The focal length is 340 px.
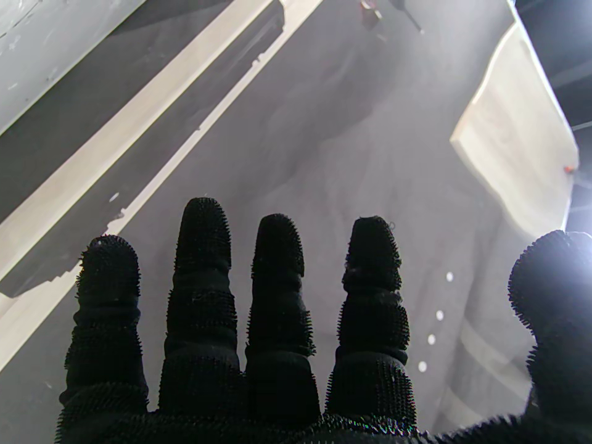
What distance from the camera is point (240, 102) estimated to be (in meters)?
0.520

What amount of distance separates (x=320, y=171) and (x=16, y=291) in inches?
17.97

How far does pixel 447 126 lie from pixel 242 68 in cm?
50.5

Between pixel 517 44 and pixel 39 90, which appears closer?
pixel 39 90

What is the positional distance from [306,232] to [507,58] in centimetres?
82.7

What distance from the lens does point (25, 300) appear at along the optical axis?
0.348 meters

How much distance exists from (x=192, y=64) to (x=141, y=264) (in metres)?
0.292

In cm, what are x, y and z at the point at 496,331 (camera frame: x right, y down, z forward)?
(47.2, 26.0, 82.9)

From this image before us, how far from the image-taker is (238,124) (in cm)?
51.5

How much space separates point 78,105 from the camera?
1.289ft

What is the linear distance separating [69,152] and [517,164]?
103.5cm

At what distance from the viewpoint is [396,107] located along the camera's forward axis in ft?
2.327

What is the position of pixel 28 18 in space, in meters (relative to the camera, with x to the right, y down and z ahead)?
(-0.219, -0.167, 0.260)

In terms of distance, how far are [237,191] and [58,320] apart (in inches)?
11.04

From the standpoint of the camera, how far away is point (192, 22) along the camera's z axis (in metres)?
0.484

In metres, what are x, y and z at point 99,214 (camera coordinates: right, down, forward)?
(-0.242, -0.009, 0.399)

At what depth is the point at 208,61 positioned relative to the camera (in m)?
0.494

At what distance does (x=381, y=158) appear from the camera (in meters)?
0.674

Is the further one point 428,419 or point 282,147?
point 428,419

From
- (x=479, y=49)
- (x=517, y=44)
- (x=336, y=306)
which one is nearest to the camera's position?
(x=336, y=306)

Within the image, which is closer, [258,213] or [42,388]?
[42,388]

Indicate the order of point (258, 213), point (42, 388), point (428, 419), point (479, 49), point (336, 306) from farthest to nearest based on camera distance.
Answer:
point (479, 49), point (428, 419), point (336, 306), point (258, 213), point (42, 388)

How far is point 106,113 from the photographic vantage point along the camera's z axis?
0.410m
